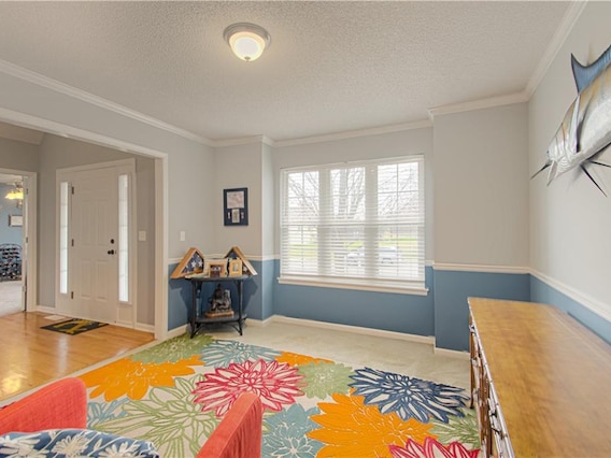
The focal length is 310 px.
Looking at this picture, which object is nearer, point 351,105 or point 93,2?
point 93,2

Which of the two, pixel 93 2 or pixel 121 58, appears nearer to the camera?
pixel 93 2

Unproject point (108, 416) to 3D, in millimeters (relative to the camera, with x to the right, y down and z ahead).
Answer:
(-1324, 1260, 2079)

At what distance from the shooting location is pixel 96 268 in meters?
4.21

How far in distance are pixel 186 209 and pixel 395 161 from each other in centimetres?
260

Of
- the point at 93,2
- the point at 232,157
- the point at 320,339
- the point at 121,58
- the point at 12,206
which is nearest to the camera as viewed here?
the point at 93,2

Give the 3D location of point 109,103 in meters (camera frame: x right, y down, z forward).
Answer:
(-1.84, -1.17, 2.91)

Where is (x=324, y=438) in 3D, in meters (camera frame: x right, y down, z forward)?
(0.11, 1.26, 1.87)

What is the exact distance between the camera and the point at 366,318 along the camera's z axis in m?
3.72

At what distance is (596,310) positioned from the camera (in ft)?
4.90

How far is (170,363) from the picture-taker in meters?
2.89

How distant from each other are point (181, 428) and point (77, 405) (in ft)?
2.94

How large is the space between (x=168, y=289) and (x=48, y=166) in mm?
2944

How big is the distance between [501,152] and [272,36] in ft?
7.43

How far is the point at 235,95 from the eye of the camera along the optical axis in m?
2.79

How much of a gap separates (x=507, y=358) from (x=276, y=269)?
10.9 ft

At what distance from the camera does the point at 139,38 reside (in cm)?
194

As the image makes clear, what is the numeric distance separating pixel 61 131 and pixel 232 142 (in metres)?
1.95

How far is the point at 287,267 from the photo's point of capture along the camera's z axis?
425 centimetres

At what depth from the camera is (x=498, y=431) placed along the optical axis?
1.00 metres

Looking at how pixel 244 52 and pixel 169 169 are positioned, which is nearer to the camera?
pixel 244 52

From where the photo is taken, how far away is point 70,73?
7.77ft

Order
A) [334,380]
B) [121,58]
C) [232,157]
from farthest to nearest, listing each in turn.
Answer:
[232,157] > [334,380] > [121,58]
